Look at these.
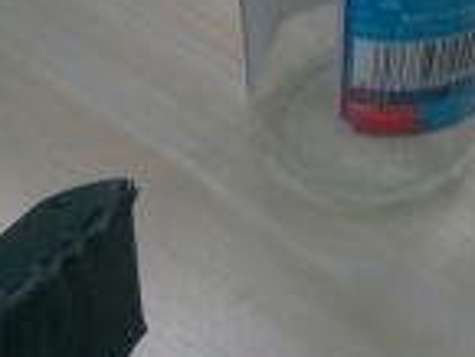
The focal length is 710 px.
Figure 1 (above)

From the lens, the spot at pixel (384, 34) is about 12.7 centimetres away.
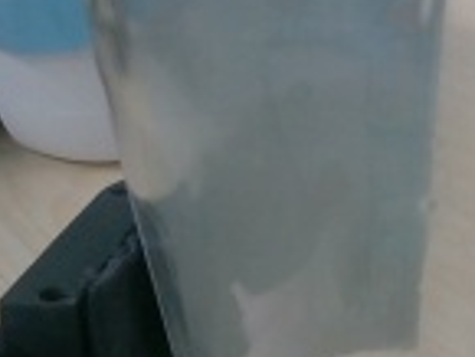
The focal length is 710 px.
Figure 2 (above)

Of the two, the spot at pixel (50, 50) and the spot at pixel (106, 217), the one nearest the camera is the spot at pixel (106, 217).
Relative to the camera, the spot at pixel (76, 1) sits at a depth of 18.5 centimetres.
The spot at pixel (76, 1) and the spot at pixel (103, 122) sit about 4.2 centimetres from each other.
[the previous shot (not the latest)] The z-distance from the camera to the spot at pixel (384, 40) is 12.8 centimetres.
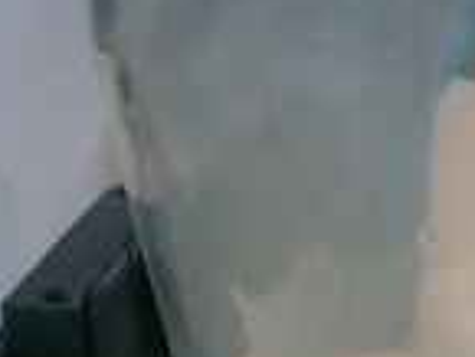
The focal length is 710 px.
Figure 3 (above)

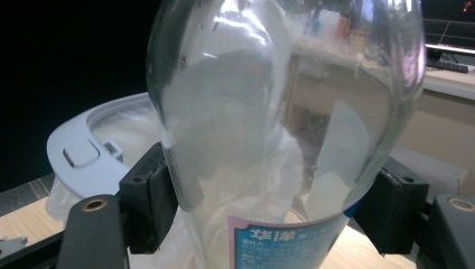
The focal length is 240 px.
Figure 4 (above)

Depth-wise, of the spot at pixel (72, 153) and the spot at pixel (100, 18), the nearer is the spot at pixel (72, 153).
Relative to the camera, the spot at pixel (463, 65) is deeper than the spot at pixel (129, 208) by 136.0 centimetres.
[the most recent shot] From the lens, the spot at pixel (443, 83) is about 115.9 centimetres away.
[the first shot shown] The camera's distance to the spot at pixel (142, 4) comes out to 23.1 centimetres.
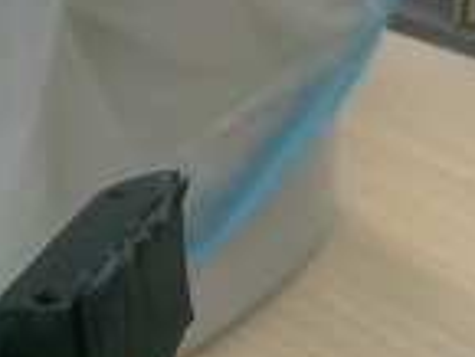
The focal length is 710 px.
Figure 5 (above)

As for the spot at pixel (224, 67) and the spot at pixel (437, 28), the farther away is the spot at pixel (437, 28).
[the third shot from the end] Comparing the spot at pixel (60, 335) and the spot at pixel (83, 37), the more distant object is the spot at pixel (83, 37).
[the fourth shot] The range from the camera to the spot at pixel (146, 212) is 7.0 centimetres.
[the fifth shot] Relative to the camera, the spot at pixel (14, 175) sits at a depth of 21.7 centimetres.
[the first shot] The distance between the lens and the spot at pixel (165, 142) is 19.4 centimetres.
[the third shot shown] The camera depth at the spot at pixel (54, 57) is 19.5 centimetres.
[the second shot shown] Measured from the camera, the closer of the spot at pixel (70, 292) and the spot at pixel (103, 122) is the spot at pixel (70, 292).
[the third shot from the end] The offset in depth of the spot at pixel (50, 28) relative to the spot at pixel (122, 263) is 11.3 centimetres.
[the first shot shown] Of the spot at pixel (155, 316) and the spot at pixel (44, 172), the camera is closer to the spot at pixel (155, 316).
